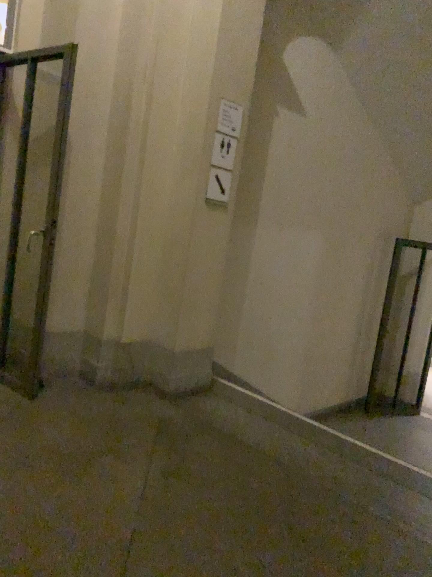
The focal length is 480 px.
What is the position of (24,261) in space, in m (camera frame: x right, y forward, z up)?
(-1.26, 3.19, 0.14)

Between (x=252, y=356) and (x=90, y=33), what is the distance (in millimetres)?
2914

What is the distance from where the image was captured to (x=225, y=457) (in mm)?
2576

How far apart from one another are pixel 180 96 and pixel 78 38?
2.46 feet

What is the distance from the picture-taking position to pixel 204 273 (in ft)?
11.1

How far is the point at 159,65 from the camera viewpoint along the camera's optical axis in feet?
10.4

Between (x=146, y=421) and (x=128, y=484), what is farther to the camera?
(x=146, y=421)

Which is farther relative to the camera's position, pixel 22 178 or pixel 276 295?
pixel 276 295

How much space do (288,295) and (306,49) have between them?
2.22m

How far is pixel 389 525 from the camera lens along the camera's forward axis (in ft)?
7.17

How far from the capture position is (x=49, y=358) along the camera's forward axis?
3283mm

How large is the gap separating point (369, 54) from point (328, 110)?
608mm

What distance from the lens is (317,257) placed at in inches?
194

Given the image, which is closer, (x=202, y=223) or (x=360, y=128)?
(x=202, y=223)

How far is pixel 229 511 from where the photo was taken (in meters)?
2.09

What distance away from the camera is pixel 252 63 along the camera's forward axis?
3377 millimetres

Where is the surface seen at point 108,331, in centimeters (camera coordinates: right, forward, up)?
(-74, 332, -34)

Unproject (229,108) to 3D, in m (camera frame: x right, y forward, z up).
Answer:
(0.09, 3.20, 1.15)

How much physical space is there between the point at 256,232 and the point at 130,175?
1418 mm

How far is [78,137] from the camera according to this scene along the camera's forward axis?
3.21 meters

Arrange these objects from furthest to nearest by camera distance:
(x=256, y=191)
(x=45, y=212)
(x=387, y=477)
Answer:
(x=256, y=191) > (x=45, y=212) > (x=387, y=477)

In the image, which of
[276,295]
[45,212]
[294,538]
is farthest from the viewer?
[276,295]

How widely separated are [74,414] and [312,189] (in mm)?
3078
